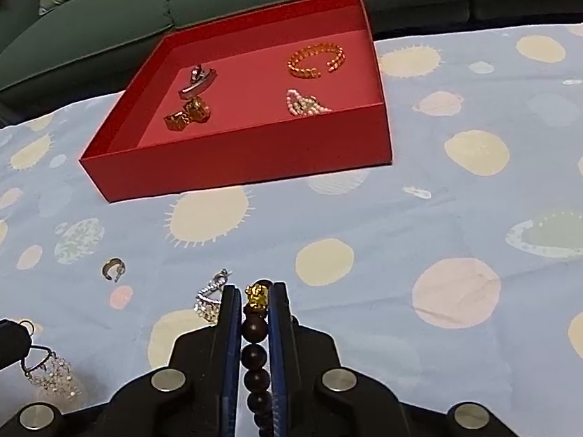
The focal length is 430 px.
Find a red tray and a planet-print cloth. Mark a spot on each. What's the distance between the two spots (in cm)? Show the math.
Red tray: pixel (251, 139), depth ≈ 29.1 cm
Planet-print cloth: pixel (580, 250), depth ≈ 18.8 cm
Gap across the image ≈ 19.7 cm
Depth gap = 29.1 - 18.8 = 10.3 cm
Distance = √(gap across the image² + depth gap²) = √(19.7² + 10.3²) = 22.2 cm
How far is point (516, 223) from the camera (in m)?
0.218
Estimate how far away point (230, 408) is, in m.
0.075
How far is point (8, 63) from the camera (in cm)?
115.7
